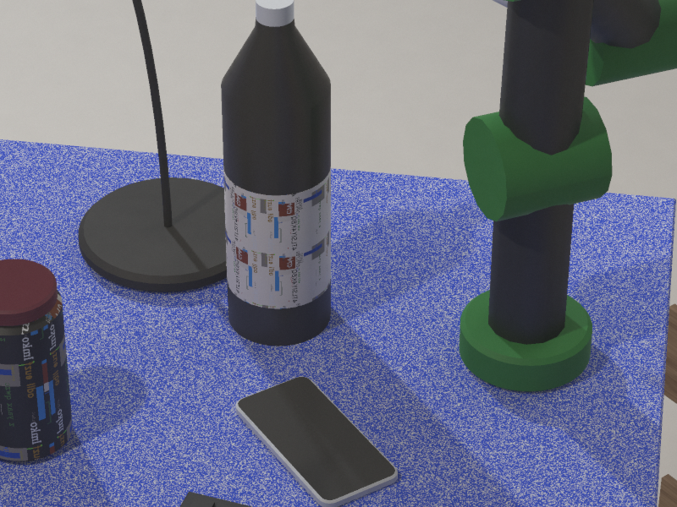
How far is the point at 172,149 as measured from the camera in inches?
153.73

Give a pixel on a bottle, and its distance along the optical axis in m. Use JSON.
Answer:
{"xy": [277, 183], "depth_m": 1.878}

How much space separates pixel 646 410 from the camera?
1.910 metres

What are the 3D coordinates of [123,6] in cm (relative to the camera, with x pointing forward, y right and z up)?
(428.6, -39.4, 45.3)

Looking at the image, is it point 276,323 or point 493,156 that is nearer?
point 493,156

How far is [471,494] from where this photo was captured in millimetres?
1827

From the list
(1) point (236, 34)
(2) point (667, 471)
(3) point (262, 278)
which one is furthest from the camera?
(1) point (236, 34)

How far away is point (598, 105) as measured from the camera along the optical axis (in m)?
4.020

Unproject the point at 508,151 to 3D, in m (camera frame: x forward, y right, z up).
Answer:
(1.802, 0.130, 0.078)

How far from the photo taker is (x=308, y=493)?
1828 millimetres

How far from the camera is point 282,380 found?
194.0cm

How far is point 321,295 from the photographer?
1.968 metres

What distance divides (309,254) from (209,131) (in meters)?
2.040

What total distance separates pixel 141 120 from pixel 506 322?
2132mm

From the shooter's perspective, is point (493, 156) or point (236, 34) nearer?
point (493, 156)

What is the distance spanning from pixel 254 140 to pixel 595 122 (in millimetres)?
269

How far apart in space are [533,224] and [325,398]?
224mm

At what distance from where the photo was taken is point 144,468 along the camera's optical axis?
6.072 feet
